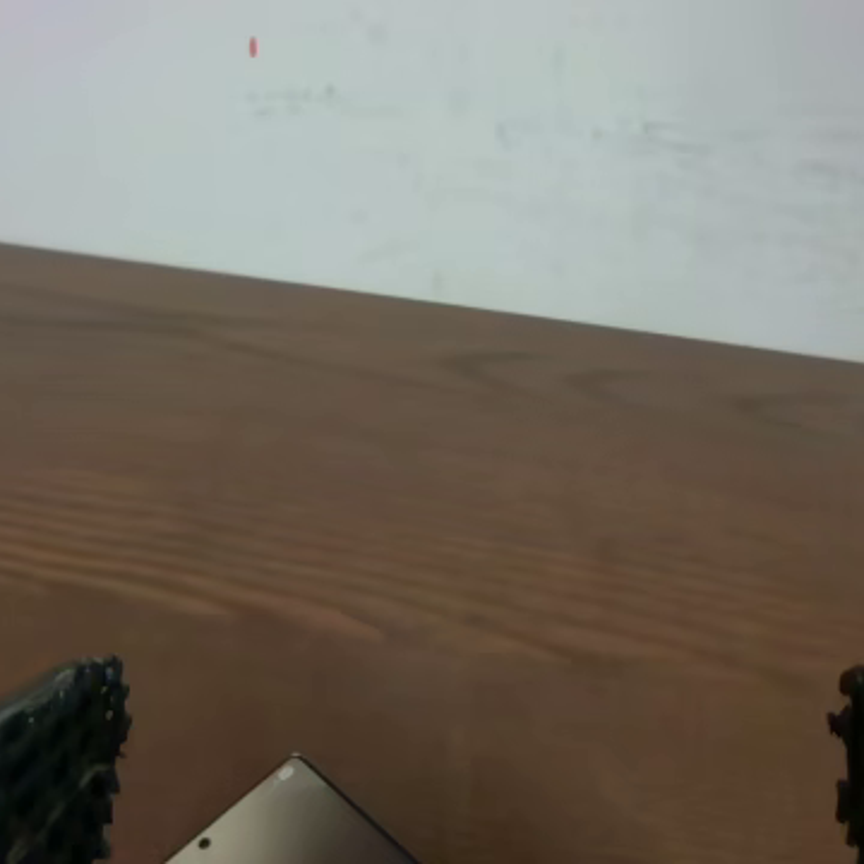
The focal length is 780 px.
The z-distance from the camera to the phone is 25 centimetres.
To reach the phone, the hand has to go left.
